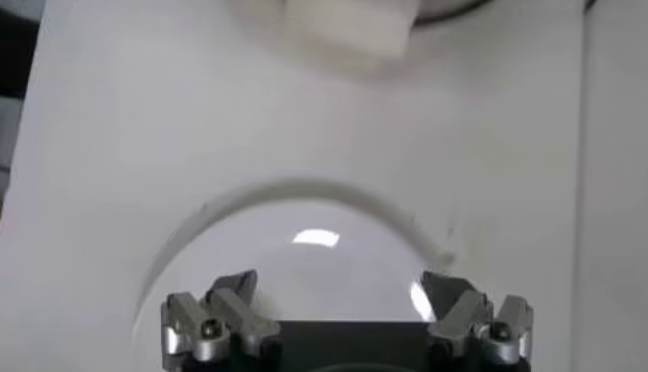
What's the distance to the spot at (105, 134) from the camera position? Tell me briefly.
Around 42.3 cm.
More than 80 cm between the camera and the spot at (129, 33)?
no
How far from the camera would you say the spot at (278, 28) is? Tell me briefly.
45.7 cm.
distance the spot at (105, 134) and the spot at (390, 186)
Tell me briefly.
Roughly 29.1 cm in a straight line.
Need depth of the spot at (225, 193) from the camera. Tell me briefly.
Close to 43.4 cm.
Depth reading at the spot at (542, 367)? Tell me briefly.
46.9 cm, roughly.
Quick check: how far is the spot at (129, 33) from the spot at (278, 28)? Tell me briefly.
It comes to 15.2 cm.
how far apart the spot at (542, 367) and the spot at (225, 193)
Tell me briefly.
That's roughly 38.3 cm.
